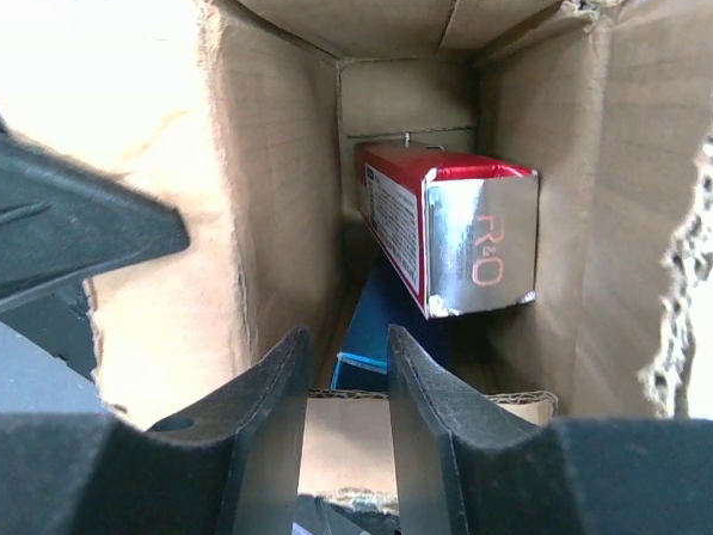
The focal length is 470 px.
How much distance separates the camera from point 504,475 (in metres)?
0.044

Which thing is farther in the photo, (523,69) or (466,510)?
(523,69)

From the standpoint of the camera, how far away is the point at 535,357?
0.165 m

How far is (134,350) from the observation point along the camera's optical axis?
0.144 m

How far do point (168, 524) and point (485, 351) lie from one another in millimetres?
202

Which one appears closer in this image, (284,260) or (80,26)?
(80,26)

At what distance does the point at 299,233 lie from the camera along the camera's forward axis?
205 mm

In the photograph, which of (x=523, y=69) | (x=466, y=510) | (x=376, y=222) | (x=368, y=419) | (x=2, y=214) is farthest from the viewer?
(x=376, y=222)

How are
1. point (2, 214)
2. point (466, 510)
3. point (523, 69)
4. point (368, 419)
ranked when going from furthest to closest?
1. point (523, 69)
2. point (368, 419)
3. point (2, 214)
4. point (466, 510)

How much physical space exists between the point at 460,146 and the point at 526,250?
16.9 centimetres

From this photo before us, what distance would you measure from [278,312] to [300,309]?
32 millimetres

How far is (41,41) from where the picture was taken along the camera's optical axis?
0.115 m

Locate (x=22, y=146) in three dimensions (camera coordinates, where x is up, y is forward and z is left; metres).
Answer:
(0.030, 0.114, 0.082)

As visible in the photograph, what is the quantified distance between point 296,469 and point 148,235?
0.074 metres

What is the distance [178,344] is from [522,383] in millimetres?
124

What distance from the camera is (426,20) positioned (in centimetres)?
16.4

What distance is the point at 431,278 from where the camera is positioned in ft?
0.512

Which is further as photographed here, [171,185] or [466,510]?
[171,185]

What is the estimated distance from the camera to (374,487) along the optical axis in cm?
16.3

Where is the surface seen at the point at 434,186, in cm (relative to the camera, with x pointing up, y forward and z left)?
(2.5, 14.7, -2.4)

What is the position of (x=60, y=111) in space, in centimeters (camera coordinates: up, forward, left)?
(4.0, 12.0, 7.7)

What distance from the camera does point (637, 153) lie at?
0.099 metres

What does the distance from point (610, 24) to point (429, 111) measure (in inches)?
8.02
